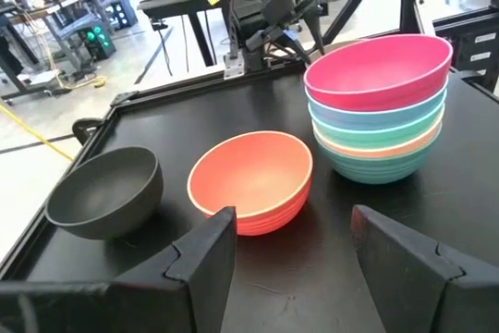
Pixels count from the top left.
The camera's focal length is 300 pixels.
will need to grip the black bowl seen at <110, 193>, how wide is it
~5.7 inches.
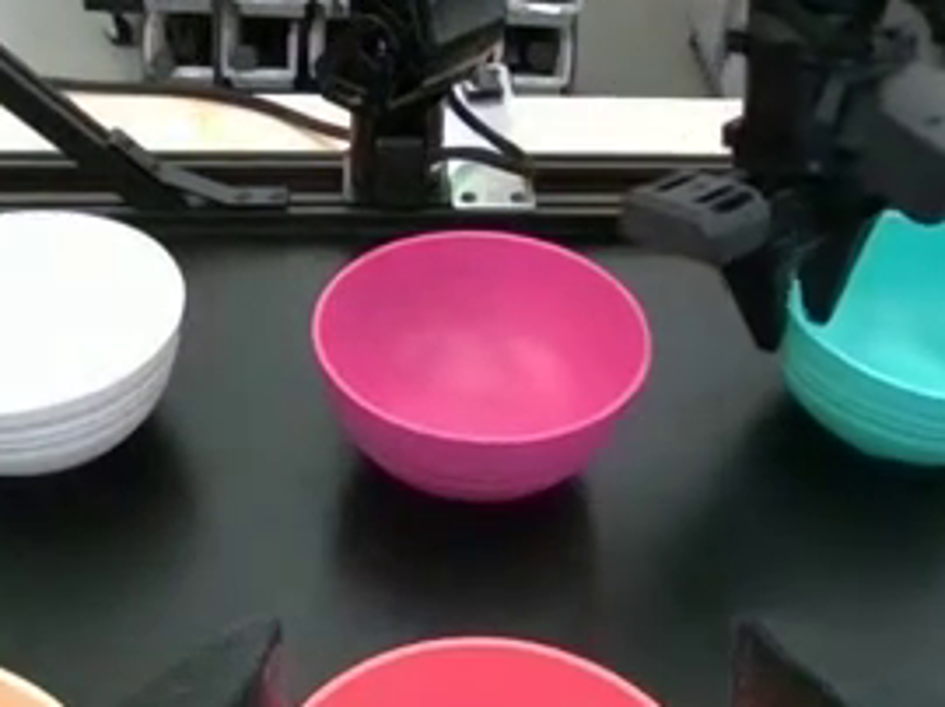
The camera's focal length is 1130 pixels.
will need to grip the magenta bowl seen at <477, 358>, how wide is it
~5.7 inches.
